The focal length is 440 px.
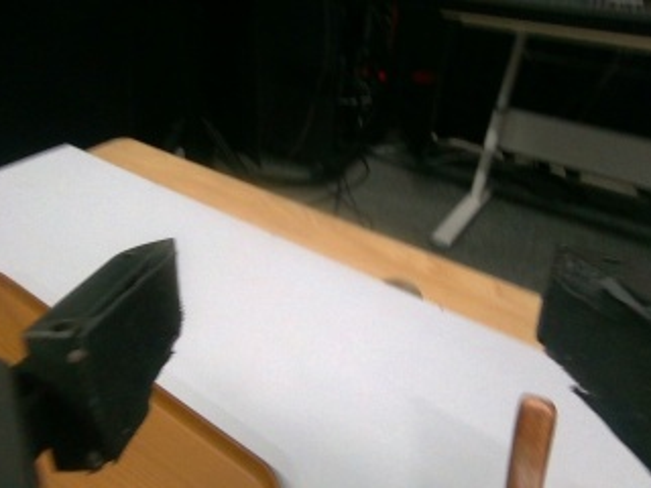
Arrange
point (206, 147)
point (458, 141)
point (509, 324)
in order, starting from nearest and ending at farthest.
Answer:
point (509, 324) → point (206, 147) → point (458, 141)

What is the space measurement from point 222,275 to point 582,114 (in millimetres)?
1879

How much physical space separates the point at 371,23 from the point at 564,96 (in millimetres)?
896

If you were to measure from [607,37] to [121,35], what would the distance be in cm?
128.3

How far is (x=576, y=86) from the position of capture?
176.3cm

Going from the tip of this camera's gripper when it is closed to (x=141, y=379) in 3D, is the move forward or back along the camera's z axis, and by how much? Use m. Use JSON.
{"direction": "back", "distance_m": 0.037}

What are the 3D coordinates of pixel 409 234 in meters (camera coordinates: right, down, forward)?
(0.313, -0.034, 1.658)

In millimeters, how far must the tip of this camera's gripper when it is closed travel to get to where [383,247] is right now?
430

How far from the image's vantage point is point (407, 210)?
1.80 m

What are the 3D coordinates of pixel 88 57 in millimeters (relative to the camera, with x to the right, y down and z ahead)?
(-676, -531, 1235)

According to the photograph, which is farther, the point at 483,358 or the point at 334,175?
the point at 334,175

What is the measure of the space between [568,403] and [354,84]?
6.101ft

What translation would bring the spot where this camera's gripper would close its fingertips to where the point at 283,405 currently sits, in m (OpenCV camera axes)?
(-0.038, 0.116, 0.221)

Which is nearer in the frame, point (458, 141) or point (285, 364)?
point (285, 364)

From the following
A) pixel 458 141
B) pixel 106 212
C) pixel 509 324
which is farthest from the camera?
pixel 458 141

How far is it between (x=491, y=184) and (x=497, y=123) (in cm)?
41.4

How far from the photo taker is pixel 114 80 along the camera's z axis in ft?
4.38

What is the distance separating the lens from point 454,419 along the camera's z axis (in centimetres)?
33.3

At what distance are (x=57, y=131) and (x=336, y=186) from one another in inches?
42.23

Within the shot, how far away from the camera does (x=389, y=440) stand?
1.039ft

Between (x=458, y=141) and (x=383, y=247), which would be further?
(x=458, y=141)

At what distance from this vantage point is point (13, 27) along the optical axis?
1041 millimetres

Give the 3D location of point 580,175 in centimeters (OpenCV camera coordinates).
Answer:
(116.2, -31.0, 203.3)

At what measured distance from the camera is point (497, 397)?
351mm

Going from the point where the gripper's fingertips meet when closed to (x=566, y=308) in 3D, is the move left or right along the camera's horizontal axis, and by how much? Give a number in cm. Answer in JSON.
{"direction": "right", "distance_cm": 3.9}

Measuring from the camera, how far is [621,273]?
0.08m

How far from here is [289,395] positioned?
1.119 feet
